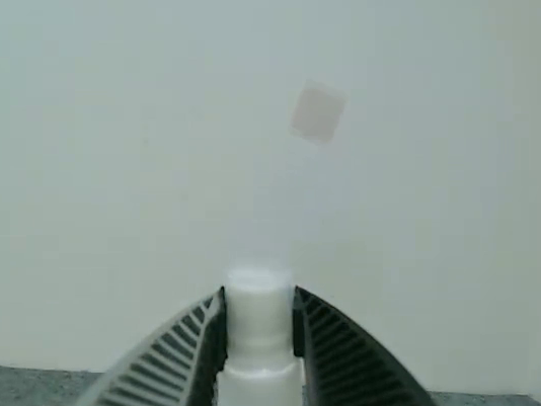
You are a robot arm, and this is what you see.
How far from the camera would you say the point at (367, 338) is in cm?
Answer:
~9.9cm
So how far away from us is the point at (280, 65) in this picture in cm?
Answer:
~52.1cm
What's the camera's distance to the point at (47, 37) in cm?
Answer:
~46.7cm
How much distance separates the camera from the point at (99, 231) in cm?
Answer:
~52.2cm
